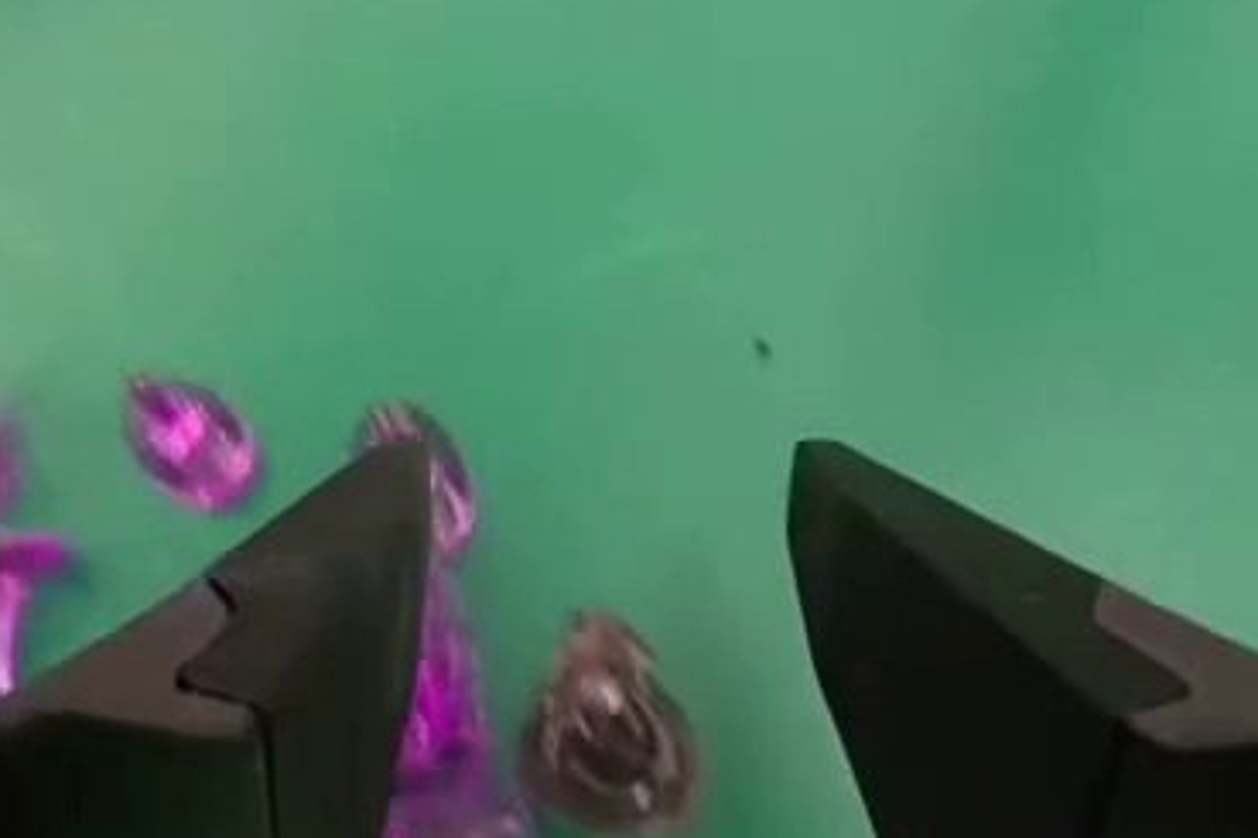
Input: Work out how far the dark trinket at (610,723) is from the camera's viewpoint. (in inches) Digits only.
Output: 5.4
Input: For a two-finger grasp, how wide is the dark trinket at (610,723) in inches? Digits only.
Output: 0.8
